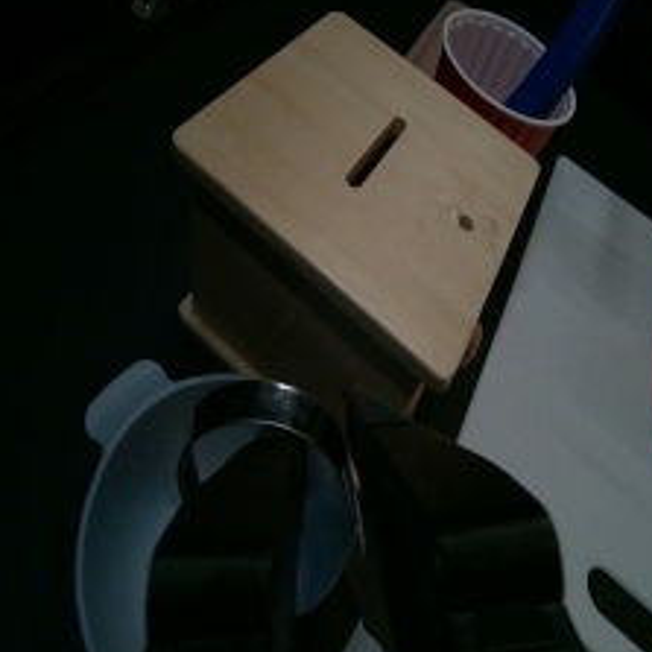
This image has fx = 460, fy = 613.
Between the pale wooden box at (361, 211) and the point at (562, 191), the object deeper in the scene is the point at (562, 191).
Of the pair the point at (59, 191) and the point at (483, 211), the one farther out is the point at (59, 191).
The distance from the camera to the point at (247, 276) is 21.6 centimetres.
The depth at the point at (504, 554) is 7.1 centimetres.
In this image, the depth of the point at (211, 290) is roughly 24.0 centimetres.
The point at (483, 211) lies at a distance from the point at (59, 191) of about 26.0 centimetres.
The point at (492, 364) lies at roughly 30.4 centimetres from the camera.
